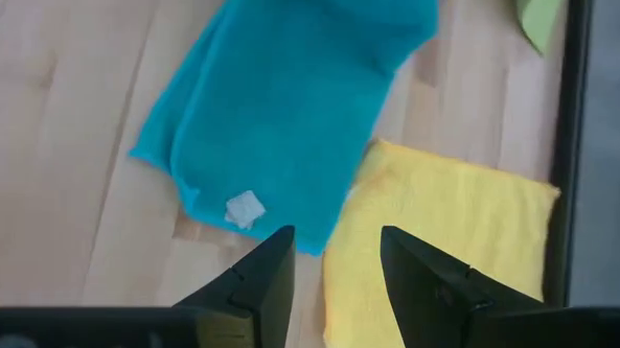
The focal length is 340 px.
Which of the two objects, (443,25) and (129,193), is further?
(443,25)

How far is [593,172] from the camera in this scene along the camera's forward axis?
1.350 ft

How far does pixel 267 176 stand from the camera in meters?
0.250

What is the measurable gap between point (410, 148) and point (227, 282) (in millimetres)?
274

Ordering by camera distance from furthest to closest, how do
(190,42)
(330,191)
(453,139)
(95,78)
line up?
(453,139) > (330,191) > (190,42) > (95,78)

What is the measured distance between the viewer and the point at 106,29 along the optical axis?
8.54 inches

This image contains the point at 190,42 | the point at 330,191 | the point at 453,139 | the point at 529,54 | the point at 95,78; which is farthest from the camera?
the point at 529,54

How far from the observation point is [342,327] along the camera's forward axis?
27.4 cm

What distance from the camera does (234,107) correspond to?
0.802ft

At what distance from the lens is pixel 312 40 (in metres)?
0.274

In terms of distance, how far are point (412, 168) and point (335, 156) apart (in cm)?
8.5

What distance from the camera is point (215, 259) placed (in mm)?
238

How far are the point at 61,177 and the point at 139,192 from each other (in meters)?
0.044

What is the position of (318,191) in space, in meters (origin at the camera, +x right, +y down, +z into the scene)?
(0.006, 0.014, 0.266)

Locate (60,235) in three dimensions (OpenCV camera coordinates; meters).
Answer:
(-0.151, 0.037, 0.200)

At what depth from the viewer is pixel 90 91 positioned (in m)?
0.211

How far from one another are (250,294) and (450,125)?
0.324 m

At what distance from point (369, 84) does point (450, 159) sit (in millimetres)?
115

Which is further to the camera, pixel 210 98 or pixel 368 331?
pixel 368 331

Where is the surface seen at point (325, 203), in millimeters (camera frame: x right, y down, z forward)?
(12, 23, 267)

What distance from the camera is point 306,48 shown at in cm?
27.2

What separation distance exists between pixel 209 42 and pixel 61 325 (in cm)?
23.9

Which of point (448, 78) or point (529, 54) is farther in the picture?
point (529, 54)
